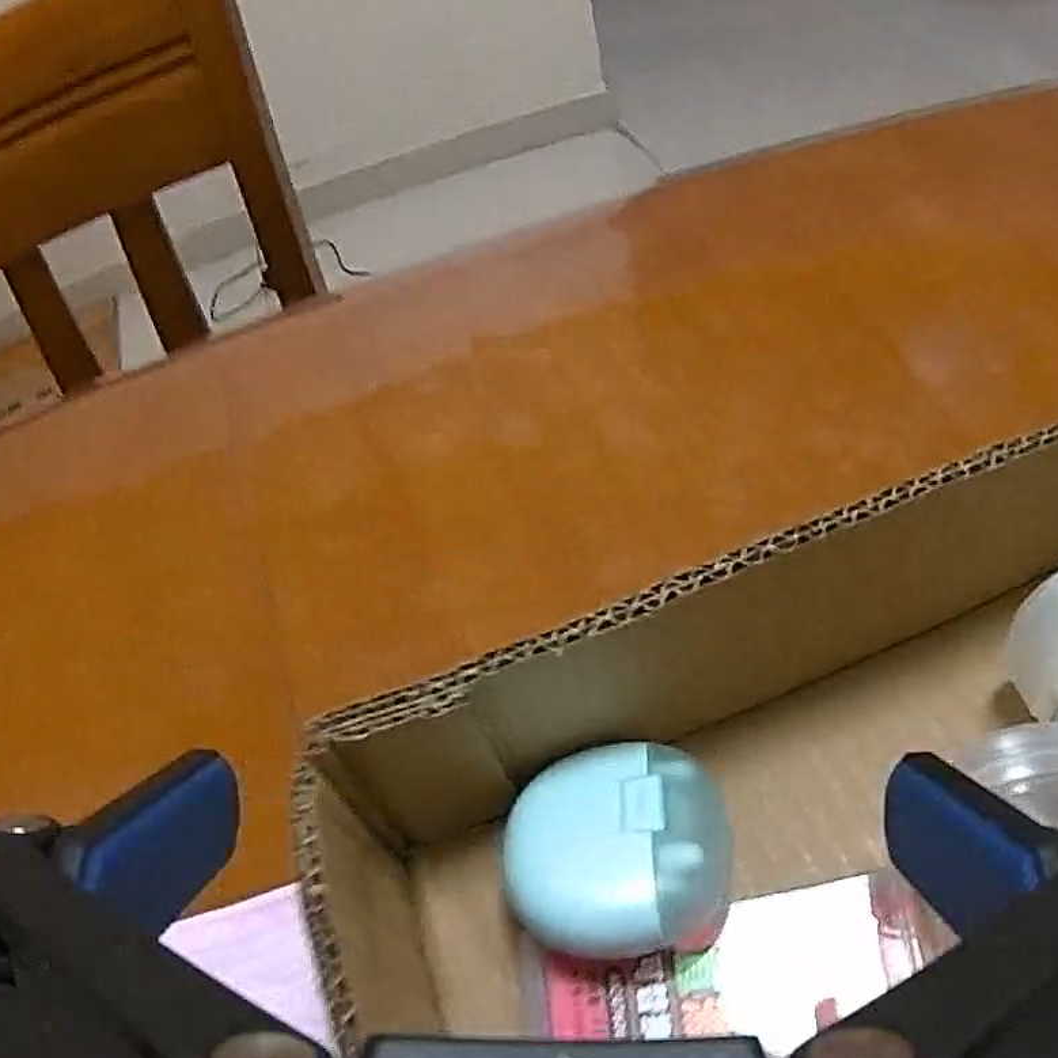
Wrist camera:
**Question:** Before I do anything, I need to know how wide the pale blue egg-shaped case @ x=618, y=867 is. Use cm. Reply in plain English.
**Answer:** The pale blue egg-shaped case @ x=618, y=867 is roughly 4.9 centimetres across.

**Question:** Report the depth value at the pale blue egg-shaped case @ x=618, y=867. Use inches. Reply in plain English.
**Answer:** The depth of the pale blue egg-shaped case @ x=618, y=867 is 7.8 inches.

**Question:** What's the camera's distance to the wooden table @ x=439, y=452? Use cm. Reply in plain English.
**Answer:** From the lens, the wooden table @ x=439, y=452 is about 35.2 centimetres away.

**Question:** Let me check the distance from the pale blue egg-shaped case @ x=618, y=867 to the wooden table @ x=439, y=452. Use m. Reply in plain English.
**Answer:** The distance from the pale blue egg-shaped case @ x=618, y=867 to the wooden table @ x=439, y=452 is 0.188 metres.

